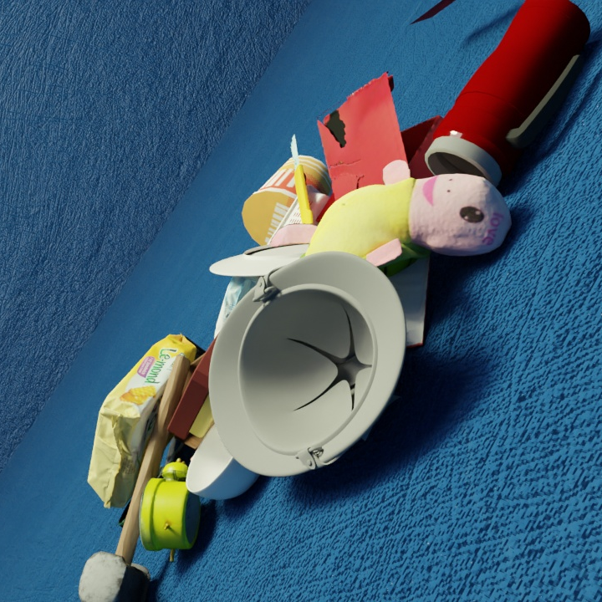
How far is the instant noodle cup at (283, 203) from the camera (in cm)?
120.4
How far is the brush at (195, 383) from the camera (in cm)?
87.8
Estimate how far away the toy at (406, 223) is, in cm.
74.3
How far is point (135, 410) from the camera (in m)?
1.04
